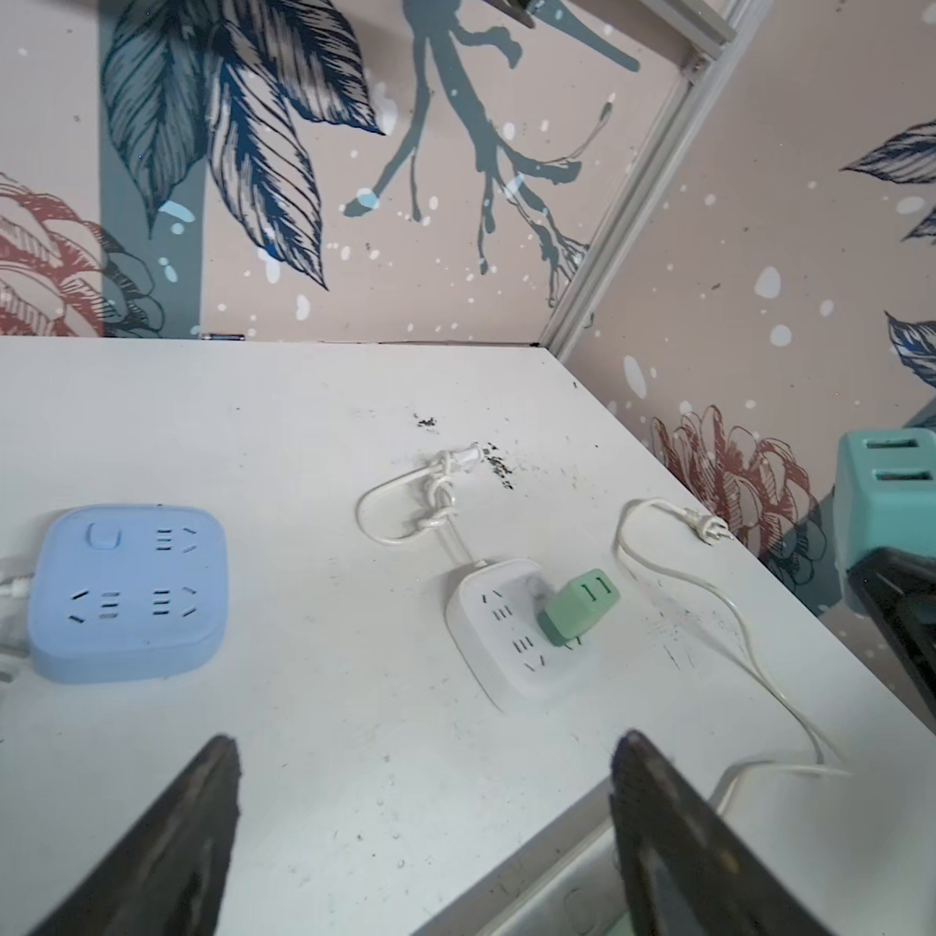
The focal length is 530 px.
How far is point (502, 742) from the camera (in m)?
0.346
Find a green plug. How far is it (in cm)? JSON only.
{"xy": [578, 608], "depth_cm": 35.7}
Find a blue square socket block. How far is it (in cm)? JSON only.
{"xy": [127, 592], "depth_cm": 29.2}
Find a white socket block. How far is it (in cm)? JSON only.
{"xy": [505, 631], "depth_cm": 37.3}
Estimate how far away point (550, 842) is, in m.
0.312
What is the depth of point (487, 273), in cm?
73.3
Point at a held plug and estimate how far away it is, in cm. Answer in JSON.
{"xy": [896, 494], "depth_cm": 15.3}
